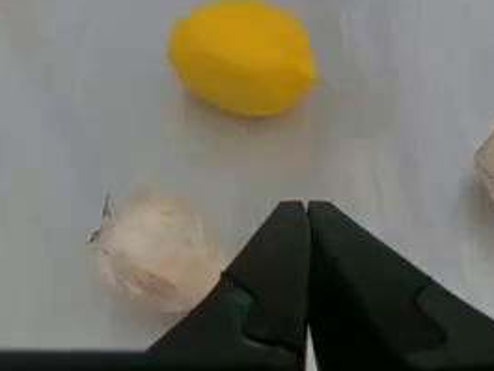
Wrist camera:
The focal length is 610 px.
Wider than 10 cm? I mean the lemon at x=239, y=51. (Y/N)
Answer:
N
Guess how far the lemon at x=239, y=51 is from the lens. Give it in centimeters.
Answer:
around 25.2 cm
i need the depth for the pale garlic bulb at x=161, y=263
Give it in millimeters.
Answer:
around 205 mm
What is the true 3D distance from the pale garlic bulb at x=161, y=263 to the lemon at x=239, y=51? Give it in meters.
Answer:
around 0.094 m
